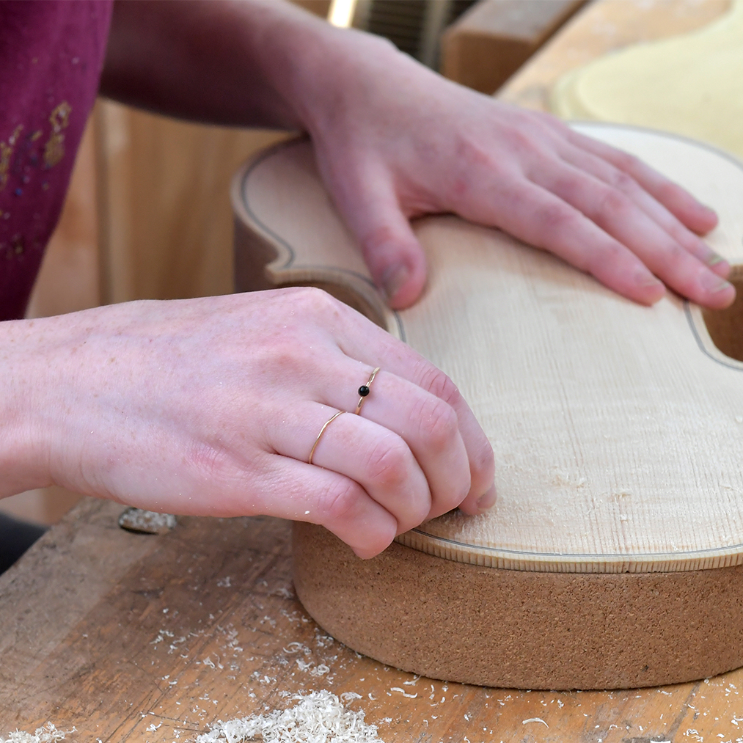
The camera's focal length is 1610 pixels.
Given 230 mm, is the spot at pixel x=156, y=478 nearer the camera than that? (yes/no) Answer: No
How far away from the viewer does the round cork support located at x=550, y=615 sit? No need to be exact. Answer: It's 21 in away.
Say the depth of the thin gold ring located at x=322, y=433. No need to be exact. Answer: Around 20 in.
